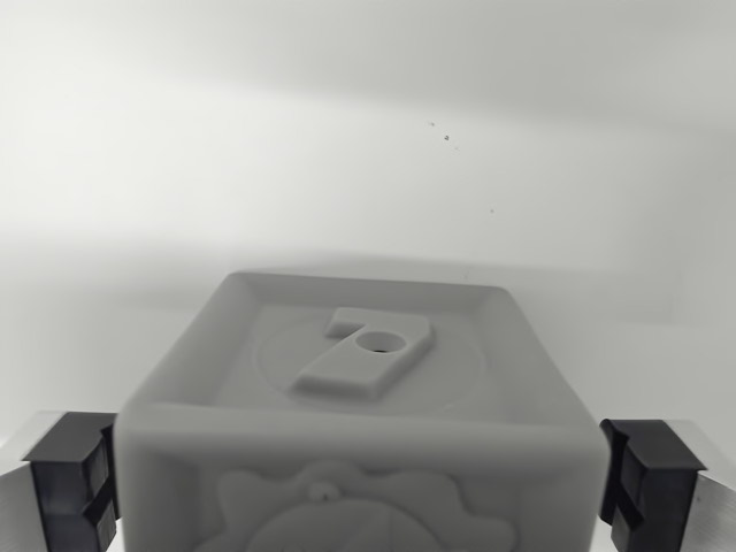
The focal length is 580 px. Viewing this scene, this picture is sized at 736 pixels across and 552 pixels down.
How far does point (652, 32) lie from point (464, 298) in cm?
5.5

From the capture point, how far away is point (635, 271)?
111mm

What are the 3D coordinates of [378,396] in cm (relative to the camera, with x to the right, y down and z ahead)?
(0.0, 1.6, 7.8)

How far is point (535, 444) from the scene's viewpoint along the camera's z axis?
0.067 meters

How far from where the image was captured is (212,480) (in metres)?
0.068

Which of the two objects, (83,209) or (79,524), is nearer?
(79,524)

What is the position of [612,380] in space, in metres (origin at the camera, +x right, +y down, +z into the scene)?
(0.047, 0.021, 0.117)

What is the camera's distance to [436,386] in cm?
8.2

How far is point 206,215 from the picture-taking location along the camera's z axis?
0.109 metres

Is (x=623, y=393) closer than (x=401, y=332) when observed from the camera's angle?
No

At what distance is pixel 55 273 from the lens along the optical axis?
0.113 meters

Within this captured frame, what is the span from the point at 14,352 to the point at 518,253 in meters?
0.102

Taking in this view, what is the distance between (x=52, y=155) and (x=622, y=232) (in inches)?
4.16

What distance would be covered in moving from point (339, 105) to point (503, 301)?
0.046 meters

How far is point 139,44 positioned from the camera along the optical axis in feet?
0.331

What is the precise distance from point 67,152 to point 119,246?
0.062 feet

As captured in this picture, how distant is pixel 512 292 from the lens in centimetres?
11.3

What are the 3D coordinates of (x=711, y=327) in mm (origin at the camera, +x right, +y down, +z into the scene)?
(65, 10, 114)

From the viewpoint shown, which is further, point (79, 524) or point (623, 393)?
point (623, 393)

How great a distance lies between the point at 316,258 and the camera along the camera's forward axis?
0.365ft
